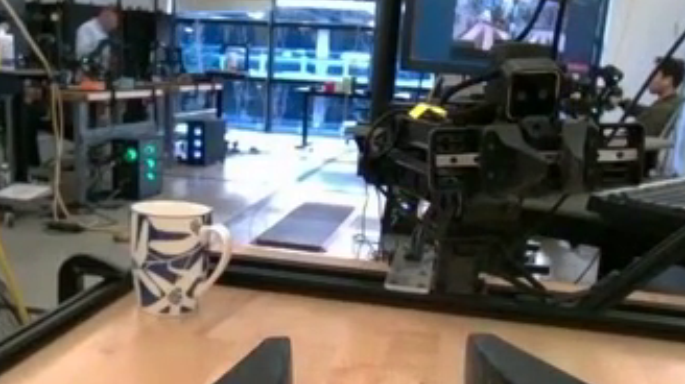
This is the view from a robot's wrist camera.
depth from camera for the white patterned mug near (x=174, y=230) Around 65.8 cm.
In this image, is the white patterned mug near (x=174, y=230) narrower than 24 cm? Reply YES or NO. YES.
